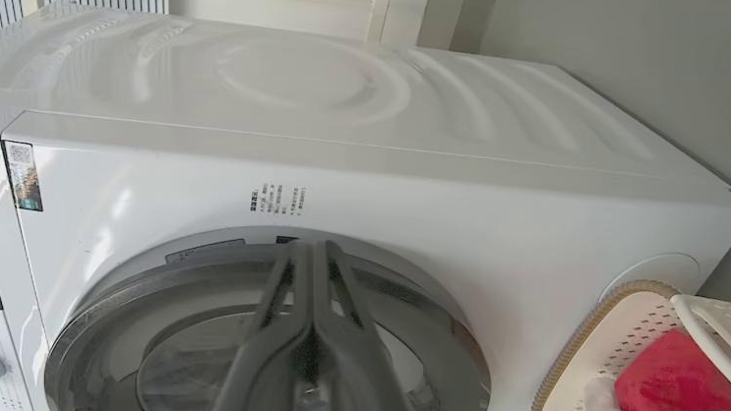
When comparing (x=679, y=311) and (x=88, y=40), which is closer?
(x=679, y=311)

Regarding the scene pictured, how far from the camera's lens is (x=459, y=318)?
0.457 m

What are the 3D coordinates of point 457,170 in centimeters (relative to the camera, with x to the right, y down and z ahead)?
(7.7, -3.0, 43.0)

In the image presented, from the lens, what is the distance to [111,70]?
47.0 cm

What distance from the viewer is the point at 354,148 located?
0.429 meters

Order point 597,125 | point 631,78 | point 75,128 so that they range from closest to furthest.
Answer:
point 75,128 < point 597,125 < point 631,78

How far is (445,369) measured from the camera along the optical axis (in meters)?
0.502

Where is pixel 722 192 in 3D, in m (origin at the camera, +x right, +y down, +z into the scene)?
(0.326, -0.013, 0.488)

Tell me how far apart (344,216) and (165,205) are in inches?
6.07

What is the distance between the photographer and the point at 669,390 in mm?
461

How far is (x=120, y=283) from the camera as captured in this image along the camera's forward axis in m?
0.395

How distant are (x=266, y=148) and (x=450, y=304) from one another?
0.701 ft

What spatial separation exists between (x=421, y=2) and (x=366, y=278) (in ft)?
3.158

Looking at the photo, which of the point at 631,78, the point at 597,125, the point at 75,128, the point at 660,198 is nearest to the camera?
the point at 75,128

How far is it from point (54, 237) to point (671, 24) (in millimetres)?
731

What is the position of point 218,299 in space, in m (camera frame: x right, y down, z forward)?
(-0.134, 0.086, 0.432)

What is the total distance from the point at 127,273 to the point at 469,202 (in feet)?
0.989

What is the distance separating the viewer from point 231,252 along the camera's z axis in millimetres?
395

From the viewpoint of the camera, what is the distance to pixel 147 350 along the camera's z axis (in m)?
0.477

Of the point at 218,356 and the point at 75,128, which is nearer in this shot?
the point at 75,128

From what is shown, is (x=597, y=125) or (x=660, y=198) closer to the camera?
(x=660, y=198)

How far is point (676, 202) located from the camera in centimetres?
45.9

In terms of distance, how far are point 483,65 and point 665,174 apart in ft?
0.993
